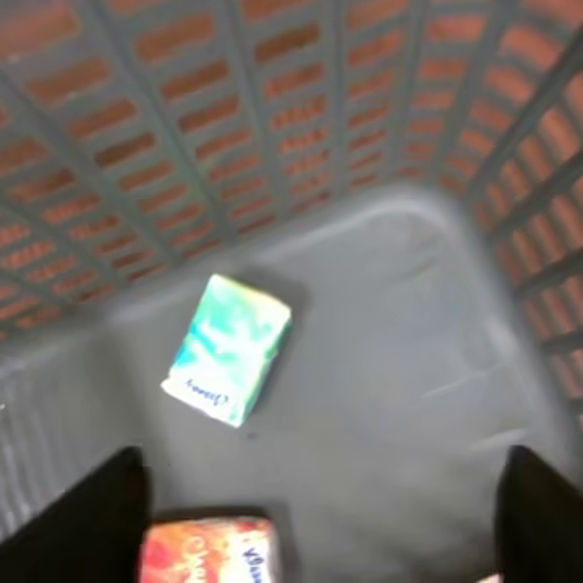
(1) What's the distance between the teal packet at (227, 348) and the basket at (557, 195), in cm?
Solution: 19.0 cm
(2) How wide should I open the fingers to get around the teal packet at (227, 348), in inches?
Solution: 2.1 in
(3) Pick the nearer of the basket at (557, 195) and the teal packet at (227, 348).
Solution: The basket
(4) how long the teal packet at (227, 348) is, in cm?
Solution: 7.6 cm
